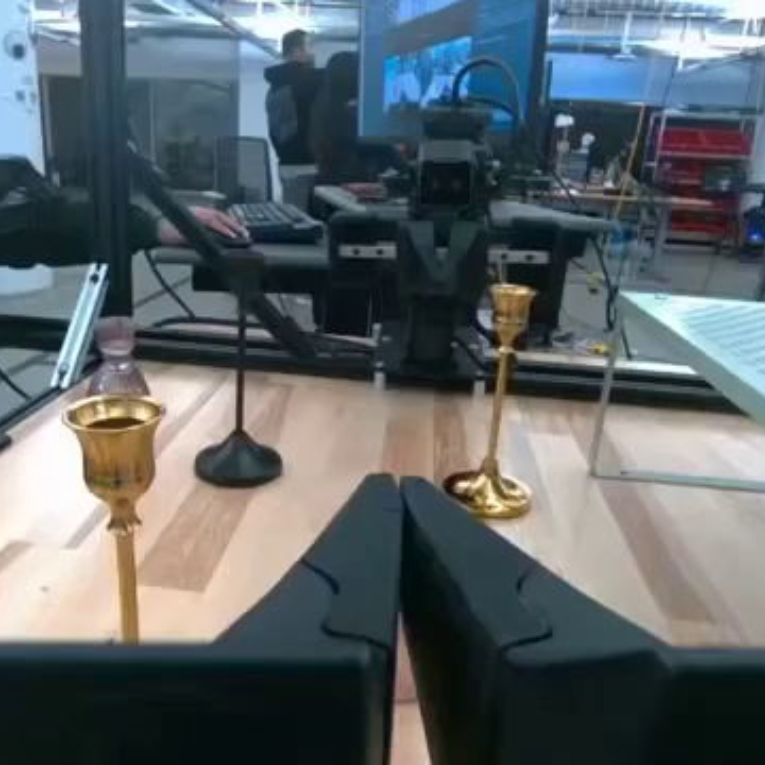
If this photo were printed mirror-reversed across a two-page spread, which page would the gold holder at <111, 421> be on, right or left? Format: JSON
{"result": "right"}
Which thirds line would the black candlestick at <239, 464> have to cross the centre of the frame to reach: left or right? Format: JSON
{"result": "right"}
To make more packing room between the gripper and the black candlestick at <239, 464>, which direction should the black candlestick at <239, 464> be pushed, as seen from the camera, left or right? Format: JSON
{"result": "left"}
